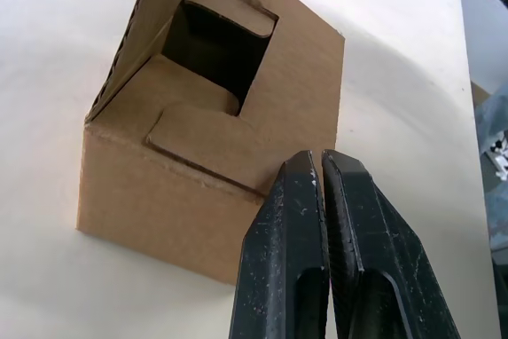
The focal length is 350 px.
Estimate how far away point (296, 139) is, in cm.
11.1
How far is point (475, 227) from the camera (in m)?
0.227
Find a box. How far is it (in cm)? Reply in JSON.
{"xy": [172, 144], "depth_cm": 9.3}
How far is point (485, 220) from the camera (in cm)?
23.7
